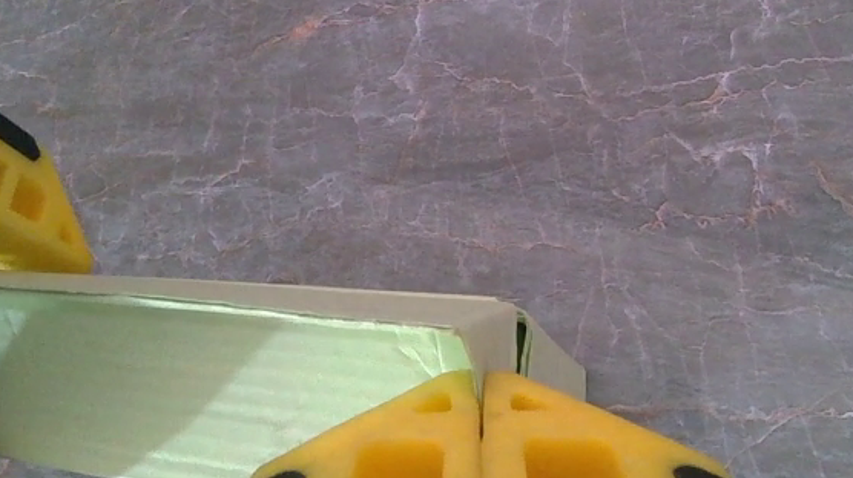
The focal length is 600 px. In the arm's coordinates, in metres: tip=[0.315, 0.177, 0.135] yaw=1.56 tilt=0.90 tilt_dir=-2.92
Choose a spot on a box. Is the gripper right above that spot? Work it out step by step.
Box: at (175, 386)
Going straight down, the gripper lands at: (586, 420)
Error right in the picture ≈ -0.066 m
Error up in the picture ≈ 0.004 m
Picture right, in the arm's axes = (cos(yaw), sin(yaw)) = (cos(1.56), sin(1.56)) = (0.011, 1.000)
Picture up, in the arm's axes = (-sin(yaw), cos(yaw)) = (-1.000, 0.011)
Move = error right × picture right + error up × picture up = -0.066 × (0.011, 1.000) + 0.004 × (-1.000, 0.011) = (-0.005, -0.066) m
New position = tip + move = (0.315, 0.177) + (-0.005, -0.066) = (0.310, 0.111) m
Length of the move = √((-0.005)² + (-0.066)²) = 0.066 m
Lined up (within 0.02 m)? 0.066 ≥ 0.02, so no
